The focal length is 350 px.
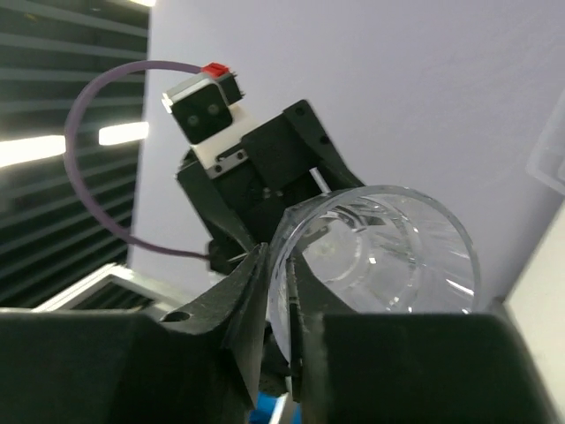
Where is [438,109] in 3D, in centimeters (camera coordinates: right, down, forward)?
(26.7, -17.9, 61.9)

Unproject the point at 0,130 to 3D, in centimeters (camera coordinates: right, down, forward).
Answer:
(-158.4, -43.6, 187.9)

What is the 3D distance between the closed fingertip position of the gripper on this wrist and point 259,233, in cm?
11.9

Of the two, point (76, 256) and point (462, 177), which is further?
point (76, 256)

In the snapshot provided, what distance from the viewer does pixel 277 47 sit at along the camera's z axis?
0.668 metres

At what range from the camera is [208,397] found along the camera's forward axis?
6.1 centimetres

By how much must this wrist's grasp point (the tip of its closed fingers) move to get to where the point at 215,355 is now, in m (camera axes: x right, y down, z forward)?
(-0.007, 0.005, -0.093)

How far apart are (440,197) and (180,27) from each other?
2.068 feet

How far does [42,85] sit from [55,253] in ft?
3.636

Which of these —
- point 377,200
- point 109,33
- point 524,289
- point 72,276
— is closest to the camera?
point 377,200

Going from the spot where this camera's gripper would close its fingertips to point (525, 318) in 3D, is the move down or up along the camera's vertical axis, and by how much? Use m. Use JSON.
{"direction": "down", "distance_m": 0.164}

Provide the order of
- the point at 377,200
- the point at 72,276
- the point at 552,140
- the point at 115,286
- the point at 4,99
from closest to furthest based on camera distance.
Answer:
the point at 377,200, the point at 552,140, the point at 115,286, the point at 4,99, the point at 72,276

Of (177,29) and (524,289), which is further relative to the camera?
(177,29)

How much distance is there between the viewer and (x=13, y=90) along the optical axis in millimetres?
1891

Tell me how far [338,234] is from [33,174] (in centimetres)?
256.9

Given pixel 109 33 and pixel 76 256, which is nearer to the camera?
pixel 109 33

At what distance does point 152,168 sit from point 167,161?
0.168 ft

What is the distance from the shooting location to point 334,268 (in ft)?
0.694

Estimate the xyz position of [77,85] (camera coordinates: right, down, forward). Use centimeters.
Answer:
(-137.0, -80.4, 221.3)

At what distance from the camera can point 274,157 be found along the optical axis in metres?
0.272

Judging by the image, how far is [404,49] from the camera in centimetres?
60.3

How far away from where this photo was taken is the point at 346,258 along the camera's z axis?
212 mm

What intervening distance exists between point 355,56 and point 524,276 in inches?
20.01

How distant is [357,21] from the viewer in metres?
0.612

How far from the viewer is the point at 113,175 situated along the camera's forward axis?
276.8cm

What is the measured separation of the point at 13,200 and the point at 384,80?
7.761 feet

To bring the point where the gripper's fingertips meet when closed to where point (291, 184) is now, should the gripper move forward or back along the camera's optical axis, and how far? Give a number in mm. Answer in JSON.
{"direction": "forward", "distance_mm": 130}
